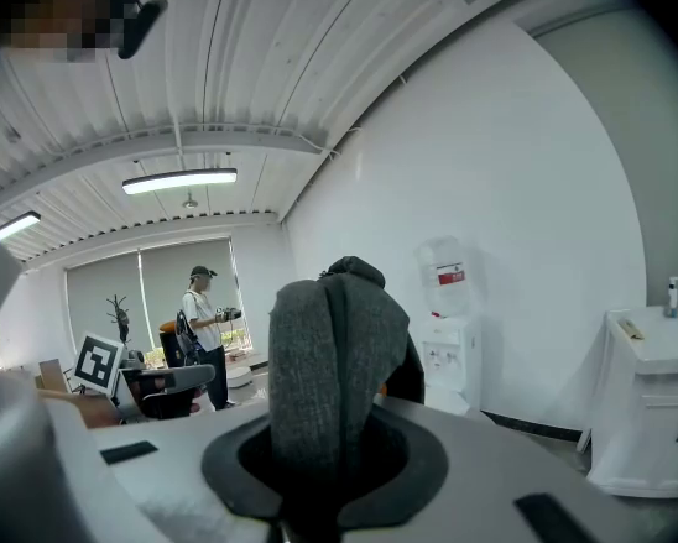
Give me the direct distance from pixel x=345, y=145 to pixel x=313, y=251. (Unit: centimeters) Looks like 146.8 cm.
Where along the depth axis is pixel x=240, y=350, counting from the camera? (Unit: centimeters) 234.4 cm from the camera.
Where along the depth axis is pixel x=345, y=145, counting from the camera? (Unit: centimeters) The camera is 189.5 cm from pixel x=345, y=145.
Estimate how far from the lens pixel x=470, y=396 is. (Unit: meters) Pixel x=470, y=396 sits about 0.817 m away.
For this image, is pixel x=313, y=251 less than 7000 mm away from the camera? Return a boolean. true
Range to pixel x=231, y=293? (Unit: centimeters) Roughly 297.0 cm from the viewpoint.
